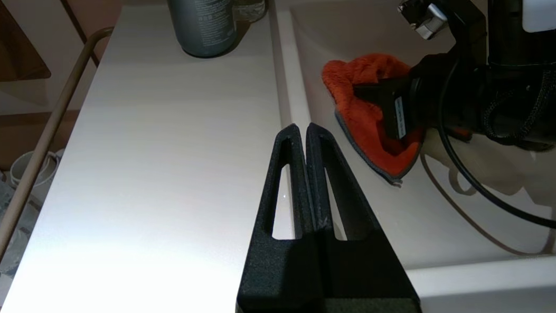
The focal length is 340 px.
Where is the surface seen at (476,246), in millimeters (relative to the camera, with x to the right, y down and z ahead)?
(168, 77, 291)

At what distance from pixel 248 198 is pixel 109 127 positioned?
0.177 metres

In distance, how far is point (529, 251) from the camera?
28.8cm

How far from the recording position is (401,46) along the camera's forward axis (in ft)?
1.471

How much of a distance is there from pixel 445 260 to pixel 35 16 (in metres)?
0.644

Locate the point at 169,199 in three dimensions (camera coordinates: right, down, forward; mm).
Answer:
(-98, 39, 308)

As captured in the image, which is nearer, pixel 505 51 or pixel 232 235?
pixel 505 51

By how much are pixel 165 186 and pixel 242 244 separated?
0.308 feet

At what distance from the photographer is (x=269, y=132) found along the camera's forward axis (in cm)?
35.6

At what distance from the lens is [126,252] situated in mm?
277

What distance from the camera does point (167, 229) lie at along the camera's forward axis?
0.290 meters

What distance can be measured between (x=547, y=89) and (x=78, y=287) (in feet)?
1.170

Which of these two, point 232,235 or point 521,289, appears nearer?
point 521,289

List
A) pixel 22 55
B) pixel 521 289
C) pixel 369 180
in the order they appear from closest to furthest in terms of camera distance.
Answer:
pixel 521 289 → pixel 369 180 → pixel 22 55

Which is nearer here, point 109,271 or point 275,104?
point 109,271

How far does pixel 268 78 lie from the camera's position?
1.337 ft

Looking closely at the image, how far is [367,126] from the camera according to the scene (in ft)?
1.086

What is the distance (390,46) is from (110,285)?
41.4 cm

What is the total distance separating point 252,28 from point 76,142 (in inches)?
10.60

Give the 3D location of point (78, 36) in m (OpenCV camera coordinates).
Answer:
(-0.334, -0.200, 0.559)

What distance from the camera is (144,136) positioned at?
1.160 feet

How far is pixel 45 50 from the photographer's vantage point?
575 mm

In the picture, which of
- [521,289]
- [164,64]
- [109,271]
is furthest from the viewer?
[164,64]
